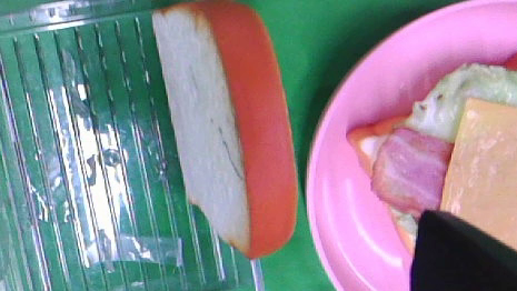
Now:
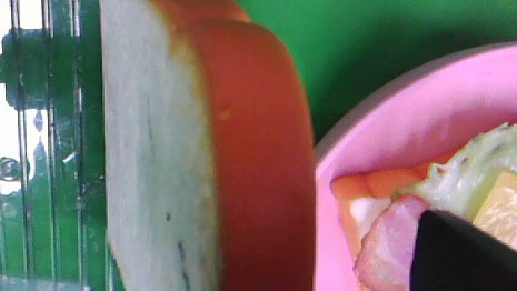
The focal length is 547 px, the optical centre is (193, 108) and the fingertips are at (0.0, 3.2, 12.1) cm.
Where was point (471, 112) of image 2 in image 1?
[445, 66]
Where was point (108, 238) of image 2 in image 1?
[187, 197]
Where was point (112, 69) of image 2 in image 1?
[169, 70]
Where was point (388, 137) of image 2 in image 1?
[383, 94]
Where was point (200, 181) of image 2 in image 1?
[219, 80]
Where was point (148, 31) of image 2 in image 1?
[183, 25]
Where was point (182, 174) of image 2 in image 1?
[212, 88]
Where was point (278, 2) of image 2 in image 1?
[276, 11]
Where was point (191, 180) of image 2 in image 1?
[215, 84]
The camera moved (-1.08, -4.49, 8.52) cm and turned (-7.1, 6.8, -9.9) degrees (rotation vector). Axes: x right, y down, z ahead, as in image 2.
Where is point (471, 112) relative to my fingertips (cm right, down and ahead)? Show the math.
In image 1: (445, 66)
Lens distortion: small
Corrected for the turn = (445, 66) rotated by (7.1, -6.8, 9.9) degrees = (382, 38)
Shift in x = 382 - 471 = -89 px
Pixels from centre = 382 - 193 = 189 px
Depth = (focal length × move right - pixels from centre × move ahead) / shift = (547 × (-1.08) - 189 × 8.52) / (-89) = (-590.76 - 1610.28) / (-89) = -2201.04 / (-89) = 24.7 cm
Right of the camera ≈ 12.4 cm
Down from the camera ≈ 0.2 cm
From the fingertips = (right, down, depth) - fingertips = (12.4, 0.2, 24.7) - (0.0, 3.2, 12.1) = (12.4, -3.0, 12.6) cm
Would the fingertips close on that exact spot? no
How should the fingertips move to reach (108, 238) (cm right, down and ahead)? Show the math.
In image 1: (187, 197)
Lens distortion: small
Corrected for the turn = (187, 197) rotated by (7.1, -6.8, 9.9) degrees = (113, 121)
Shift in y = 121 - 238 = -117 px
Pixels from centre = 121 - 108 = 13 px
Depth = (focal length × move down - pixels from centre × move ahead) / shift = (547 × (-4.49) - 13 × 8.52) / (-117) = (-2456.03 - 110.76) / (-117) = -2566.79 / (-117) = 21.9 cm
Right of the camera = (x - centre x) × depth / focal length = (108 - 193) × 21.9 / 547 = -3.4 cm
Down from the camera = (y - centre y) × depth / focal length = (238 - 108) × 21.9 / 547 = 5.2 cm
From the fingertips = (right, down, depth) - fingertips = (-3.4, 5.2, 21.9) - (0.0, 3.2, 12.1) = (-3.4, 2.0, 9.8) cm
Would the fingertips close on that exact spot? no
